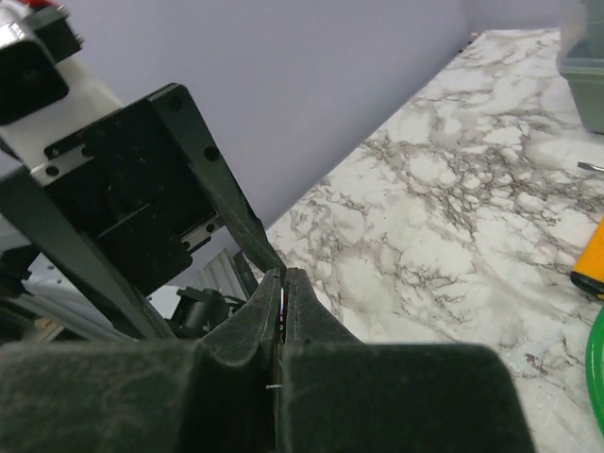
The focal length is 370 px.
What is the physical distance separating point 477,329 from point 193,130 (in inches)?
14.41

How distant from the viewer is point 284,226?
2.471ft

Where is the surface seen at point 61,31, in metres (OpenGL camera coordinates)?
(-0.112, 0.091, -0.168)

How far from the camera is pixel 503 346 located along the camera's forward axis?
38.2cm

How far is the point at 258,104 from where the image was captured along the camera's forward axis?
0.717 m

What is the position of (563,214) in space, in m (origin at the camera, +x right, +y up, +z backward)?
(0.307, 0.017, -0.433)

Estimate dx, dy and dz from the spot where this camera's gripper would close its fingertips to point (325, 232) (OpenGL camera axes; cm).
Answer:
(4.2, 1.3, -51.8)

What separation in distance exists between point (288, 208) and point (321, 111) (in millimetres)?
221

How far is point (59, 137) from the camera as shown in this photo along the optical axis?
189 millimetres

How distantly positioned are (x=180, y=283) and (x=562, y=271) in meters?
0.703

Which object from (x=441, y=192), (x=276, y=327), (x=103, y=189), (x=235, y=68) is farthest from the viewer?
(x=235, y=68)

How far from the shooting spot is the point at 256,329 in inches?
3.38

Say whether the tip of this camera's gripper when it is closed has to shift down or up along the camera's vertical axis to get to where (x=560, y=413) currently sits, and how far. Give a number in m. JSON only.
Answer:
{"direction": "down", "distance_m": 0.143}

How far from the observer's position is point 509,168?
20.52 inches

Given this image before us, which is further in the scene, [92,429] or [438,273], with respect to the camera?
[438,273]

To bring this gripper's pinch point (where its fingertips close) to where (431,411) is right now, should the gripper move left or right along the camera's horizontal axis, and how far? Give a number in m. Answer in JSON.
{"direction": "right", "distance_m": 0.016}

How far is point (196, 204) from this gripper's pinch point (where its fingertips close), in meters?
0.107

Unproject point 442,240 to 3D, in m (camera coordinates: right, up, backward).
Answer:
(0.190, -0.015, -0.511)

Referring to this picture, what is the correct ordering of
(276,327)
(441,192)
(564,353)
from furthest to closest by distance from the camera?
(441,192)
(564,353)
(276,327)

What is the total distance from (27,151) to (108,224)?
0.051 m

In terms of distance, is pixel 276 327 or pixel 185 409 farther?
pixel 276 327

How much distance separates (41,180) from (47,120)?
0.104 feet

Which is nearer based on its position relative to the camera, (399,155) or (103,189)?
(103,189)

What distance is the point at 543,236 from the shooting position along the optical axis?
431 millimetres

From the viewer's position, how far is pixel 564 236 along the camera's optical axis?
416 millimetres

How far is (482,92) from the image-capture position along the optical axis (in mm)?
662

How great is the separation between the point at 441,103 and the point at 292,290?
0.703m
